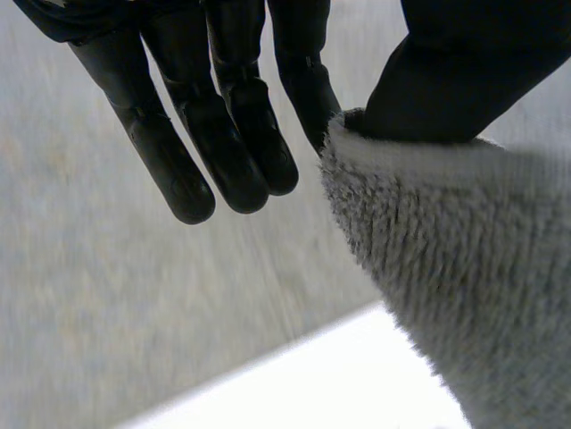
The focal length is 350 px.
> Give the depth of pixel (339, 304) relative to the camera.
64.2 cm
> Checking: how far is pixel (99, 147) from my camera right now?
53.6 cm
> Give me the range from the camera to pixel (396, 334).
50.3 cm
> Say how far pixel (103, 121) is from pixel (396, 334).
54.6 cm
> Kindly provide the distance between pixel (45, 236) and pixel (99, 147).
15.2 cm
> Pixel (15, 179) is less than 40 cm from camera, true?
No
